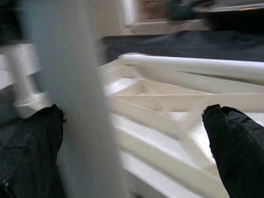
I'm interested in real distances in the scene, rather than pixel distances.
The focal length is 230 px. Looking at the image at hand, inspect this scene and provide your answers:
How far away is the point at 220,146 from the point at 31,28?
89 mm

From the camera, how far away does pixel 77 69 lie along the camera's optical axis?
0.10 metres

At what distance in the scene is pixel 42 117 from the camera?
86 mm

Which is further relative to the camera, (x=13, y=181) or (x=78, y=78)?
(x=78, y=78)

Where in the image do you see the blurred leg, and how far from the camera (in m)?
(73, 99), 0.101 m

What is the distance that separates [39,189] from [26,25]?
0.07 meters

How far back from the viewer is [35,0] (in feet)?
0.28

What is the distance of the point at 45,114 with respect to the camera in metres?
0.09

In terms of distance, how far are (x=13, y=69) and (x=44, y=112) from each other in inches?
17.65

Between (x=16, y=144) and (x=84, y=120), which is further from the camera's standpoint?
(x=84, y=120)

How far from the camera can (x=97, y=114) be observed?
105 millimetres

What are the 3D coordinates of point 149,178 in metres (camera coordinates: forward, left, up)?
(0.268, -0.019, -0.091)

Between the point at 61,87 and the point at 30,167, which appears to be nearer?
the point at 30,167

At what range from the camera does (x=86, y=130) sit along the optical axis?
10.5 centimetres

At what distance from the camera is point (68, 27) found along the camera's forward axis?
9.2 cm

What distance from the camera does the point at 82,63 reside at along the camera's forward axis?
9.8 cm

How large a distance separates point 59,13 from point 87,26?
0.044 ft

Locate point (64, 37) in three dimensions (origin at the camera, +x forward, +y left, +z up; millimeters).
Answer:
(92, 28, 25)
